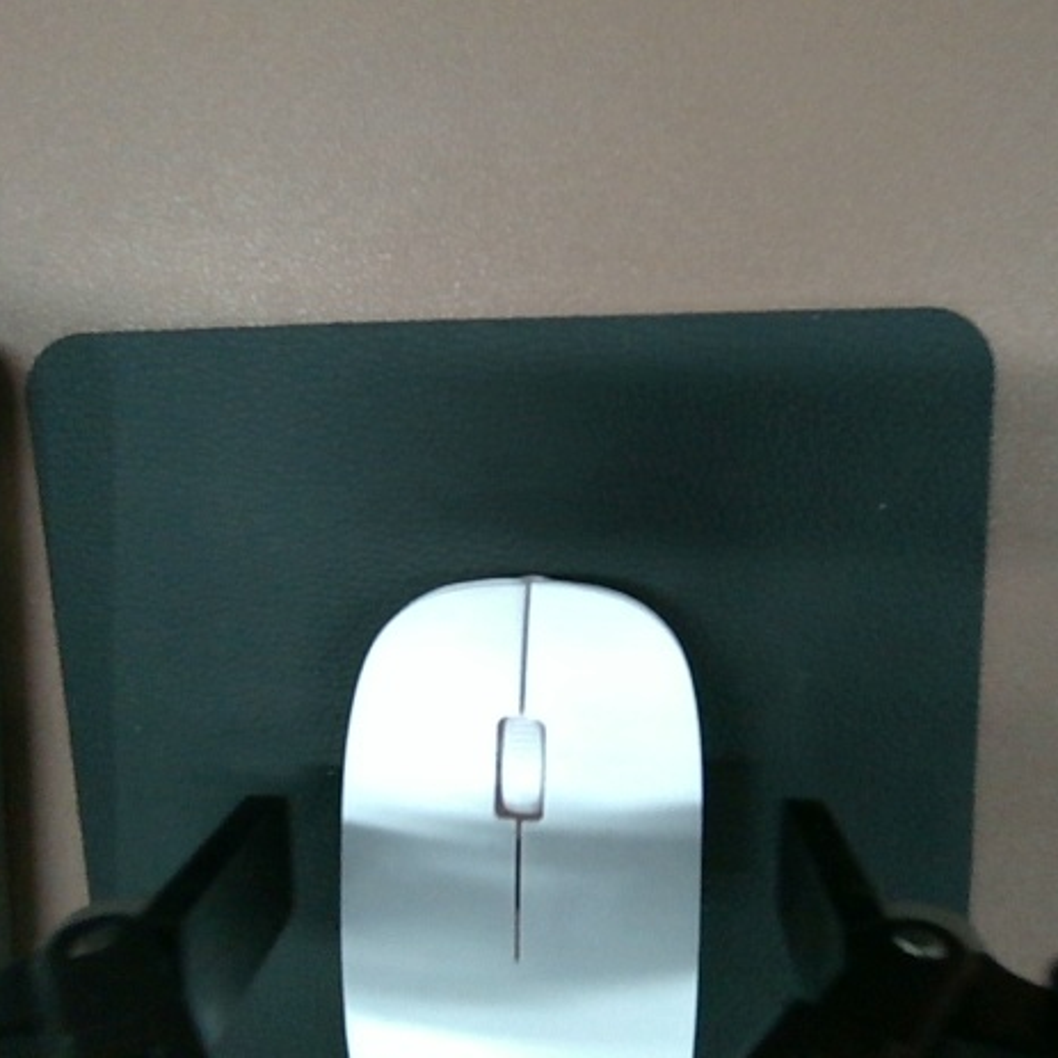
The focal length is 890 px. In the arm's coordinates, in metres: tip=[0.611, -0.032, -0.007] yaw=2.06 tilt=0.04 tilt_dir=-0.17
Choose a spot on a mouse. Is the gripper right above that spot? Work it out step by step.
Mouse: at (522, 821)
Where the gripper would land: (534, 854)
Gap right in the image ≈ 0.001 m
Gap up in the image ≈ 0.017 m
Image right, in the arm's axes = (cos(yaw), sin(yaw)) = (cos(2.06), sin(2.06)) = (-0.470, 0.883)
Image up, in the arm's axes = (-sin(yaw), cos(yaw)) = (-0.883, -0.470)
Move = gap right × image right + gap up × image up = 0.001 × (-0.470, 0.883) + 0.017 × (-0.883, -0.470) = (-0.015, -0.007) m
New position = tip + move = (0.611, -0.032) + (-0.015, -0.007) = (0.596, -0.039) m
Distance to move = √((-0.015)² + (-0.007)²) = 0.017 m
Lined up (within 0.02 m)? 0.017 < 0.02, so yes
